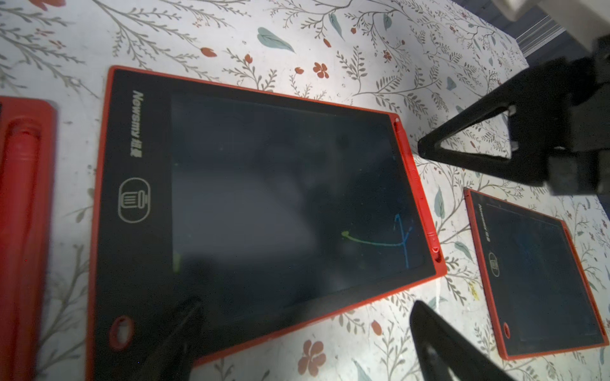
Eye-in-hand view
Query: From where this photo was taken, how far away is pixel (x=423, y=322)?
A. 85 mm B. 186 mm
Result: A. 85 mm
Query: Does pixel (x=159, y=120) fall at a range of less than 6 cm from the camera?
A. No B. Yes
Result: A. No
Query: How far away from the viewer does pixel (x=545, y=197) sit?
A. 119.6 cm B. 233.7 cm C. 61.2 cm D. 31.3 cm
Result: D. 31.3 cm
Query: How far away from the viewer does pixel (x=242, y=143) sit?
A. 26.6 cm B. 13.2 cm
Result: B. 13.2 cm
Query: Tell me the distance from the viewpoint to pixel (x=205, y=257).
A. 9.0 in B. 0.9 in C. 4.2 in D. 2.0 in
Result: C. 4.2 in
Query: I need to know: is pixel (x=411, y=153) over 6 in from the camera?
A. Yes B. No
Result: A. Yes
